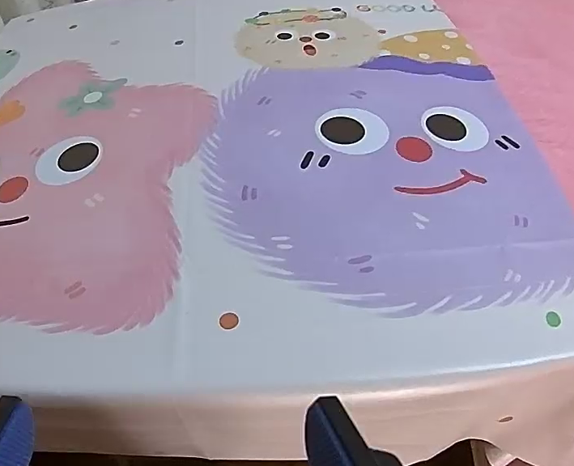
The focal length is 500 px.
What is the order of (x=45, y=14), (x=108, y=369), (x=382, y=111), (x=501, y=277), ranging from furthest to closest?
1. (x=45, y=14)
2. (x=382, y=111)
3. (x=501, y=277)
4. (x=108, y=369)

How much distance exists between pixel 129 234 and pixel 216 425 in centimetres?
15.9

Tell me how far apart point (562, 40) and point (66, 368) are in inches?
41.01

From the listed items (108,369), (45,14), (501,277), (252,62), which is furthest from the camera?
(45,14)

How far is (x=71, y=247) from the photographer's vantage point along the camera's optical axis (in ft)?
1.186

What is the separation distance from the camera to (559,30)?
2.946ft

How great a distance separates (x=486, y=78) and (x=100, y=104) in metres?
0.415

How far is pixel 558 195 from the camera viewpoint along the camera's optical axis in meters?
0.384

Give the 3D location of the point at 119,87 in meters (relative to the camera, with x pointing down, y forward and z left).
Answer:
(-0.161, 0.506, 0.176)

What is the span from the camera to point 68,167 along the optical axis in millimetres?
425

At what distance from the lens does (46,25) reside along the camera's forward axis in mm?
657

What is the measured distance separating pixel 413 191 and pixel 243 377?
0.199 meters

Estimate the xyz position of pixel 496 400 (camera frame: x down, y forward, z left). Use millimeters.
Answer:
(110, 311, -151)

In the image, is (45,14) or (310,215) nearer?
(310,215)

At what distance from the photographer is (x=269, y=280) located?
0.337 metres

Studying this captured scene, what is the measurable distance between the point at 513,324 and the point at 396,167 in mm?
160

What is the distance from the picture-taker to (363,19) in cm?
58.4

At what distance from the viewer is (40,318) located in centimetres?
32.0

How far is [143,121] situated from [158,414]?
0.939 feet

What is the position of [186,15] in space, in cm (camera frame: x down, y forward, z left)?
(-29.4, 61.8, 12.2)

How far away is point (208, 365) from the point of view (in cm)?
29.7

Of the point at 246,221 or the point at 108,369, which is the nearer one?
the point at 108,369

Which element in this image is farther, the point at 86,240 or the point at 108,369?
the point at 86,240
